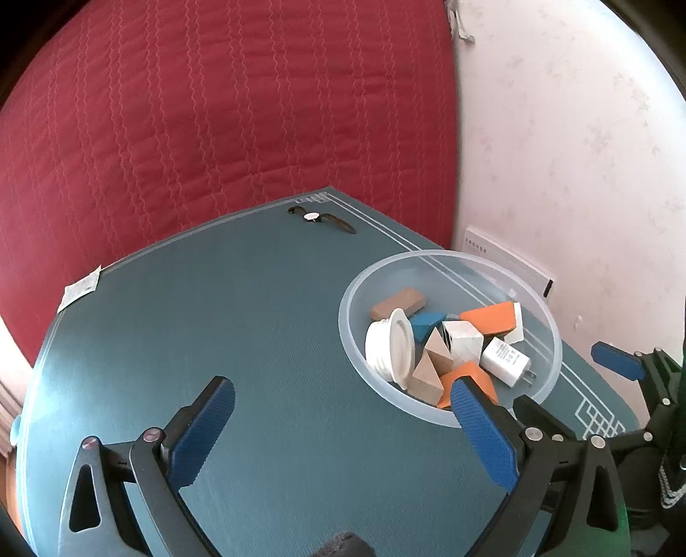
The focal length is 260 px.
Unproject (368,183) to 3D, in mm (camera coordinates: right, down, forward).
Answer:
(66, -329, 686)

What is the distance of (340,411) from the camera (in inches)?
7.94

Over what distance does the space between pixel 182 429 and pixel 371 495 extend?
0.470ft

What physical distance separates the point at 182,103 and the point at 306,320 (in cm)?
54.9

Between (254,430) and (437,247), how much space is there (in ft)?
1.139

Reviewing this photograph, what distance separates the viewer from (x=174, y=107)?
1.193 ft

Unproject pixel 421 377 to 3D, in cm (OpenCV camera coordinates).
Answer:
(5.9, 5.9, 19.1)

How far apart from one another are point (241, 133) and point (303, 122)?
14.9cm

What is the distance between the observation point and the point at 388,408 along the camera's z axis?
201 mm

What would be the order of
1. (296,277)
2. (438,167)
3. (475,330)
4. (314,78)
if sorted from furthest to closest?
(438,167), (314,78), (296,277), (475,330)

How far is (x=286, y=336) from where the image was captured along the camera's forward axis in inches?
10.55

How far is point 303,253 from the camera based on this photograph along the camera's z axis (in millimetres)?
393

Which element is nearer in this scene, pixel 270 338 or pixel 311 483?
pixel 311 483

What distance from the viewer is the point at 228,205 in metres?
0.556

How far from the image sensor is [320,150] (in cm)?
58.0

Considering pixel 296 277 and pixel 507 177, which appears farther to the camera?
pixel 507 177

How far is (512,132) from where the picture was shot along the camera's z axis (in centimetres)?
55.0
